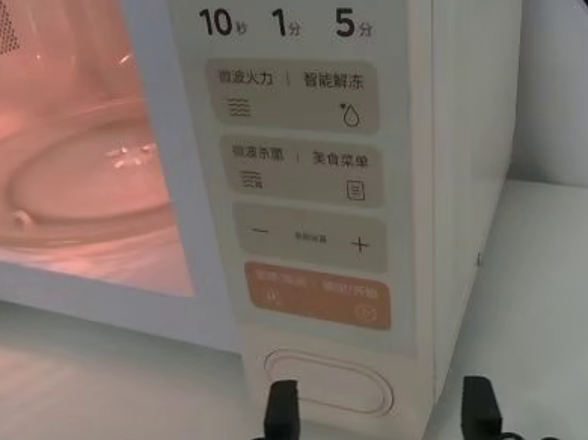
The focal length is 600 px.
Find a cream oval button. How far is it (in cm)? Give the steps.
Pixel: (326, 383)
Endpoints: (265, 368), (392, 396)
Apparent size = sqrt((392 - 265)**2 + (396 - 368)**2) = 130 px
Real size ~ 5.7 cm
Distance from the camera = focal length * real size / apparent size = 600 * 5.7 / 130 = 26.3 cm
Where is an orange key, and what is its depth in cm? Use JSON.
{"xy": [318, 296], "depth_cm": 22.6}
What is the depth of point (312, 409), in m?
0.26
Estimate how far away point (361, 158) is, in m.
0.19
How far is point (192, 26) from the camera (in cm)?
18.8
